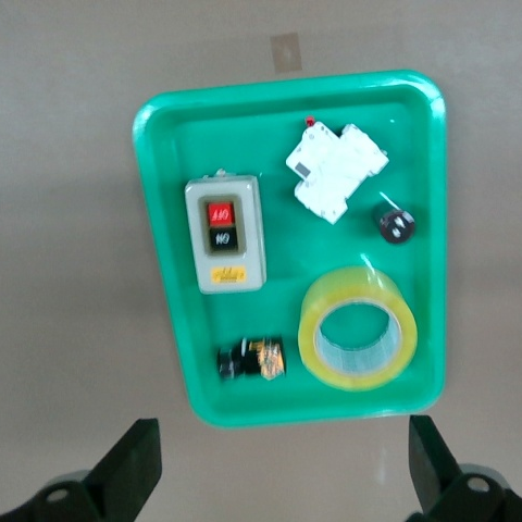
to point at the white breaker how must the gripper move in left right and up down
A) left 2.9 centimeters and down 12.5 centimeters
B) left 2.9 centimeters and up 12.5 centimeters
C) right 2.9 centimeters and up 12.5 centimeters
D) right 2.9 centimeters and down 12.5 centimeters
C)
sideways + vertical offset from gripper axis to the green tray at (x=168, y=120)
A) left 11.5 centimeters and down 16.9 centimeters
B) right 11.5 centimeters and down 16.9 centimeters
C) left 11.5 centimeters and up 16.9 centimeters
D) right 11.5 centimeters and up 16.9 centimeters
C)
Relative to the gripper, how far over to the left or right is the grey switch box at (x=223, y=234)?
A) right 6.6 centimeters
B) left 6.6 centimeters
B)
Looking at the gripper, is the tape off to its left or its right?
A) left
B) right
B)
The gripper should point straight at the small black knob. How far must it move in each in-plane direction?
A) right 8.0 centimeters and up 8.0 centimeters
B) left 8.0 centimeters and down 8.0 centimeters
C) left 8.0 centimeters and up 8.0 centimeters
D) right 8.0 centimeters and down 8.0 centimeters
A)
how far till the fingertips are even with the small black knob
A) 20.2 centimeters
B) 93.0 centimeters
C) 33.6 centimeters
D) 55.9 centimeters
A)
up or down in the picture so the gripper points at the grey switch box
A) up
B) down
A)
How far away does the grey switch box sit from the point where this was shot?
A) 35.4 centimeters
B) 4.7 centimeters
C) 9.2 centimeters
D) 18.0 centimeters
A)
